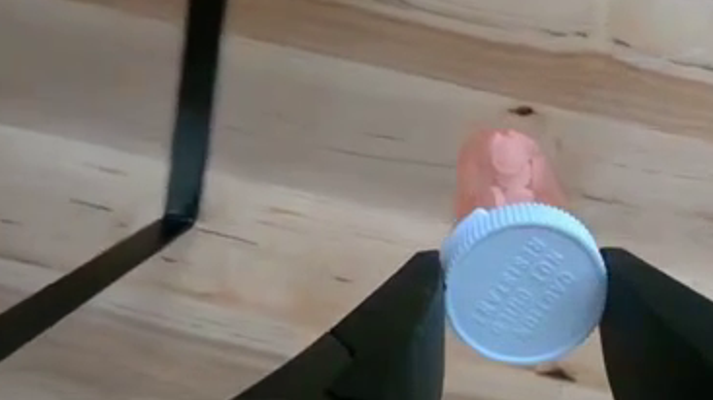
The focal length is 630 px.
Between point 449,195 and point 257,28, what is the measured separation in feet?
0.258

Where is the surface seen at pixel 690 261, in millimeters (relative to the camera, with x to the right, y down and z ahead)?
(108, 20, 189)

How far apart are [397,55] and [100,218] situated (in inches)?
4.46

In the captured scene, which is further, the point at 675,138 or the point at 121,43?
the point at 121,43

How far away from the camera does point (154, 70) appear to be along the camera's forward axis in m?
0.208

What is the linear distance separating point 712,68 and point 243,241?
0.523 feet

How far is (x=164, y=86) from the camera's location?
0.685ft

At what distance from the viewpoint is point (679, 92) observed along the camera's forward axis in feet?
0.582

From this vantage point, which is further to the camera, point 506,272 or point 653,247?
point 653,247

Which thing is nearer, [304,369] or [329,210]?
[304,369]

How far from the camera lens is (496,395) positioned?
21.7 cm

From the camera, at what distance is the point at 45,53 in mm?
213

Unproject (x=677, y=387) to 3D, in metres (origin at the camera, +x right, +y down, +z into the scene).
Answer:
(0.037, 0.022, 0.068)

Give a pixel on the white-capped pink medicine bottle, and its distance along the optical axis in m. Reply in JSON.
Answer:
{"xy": [517, 265], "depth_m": 0.095}

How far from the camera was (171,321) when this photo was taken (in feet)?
0.760

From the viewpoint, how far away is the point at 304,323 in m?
0.223

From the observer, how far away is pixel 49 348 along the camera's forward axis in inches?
9.59

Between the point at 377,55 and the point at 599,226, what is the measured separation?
89 mm
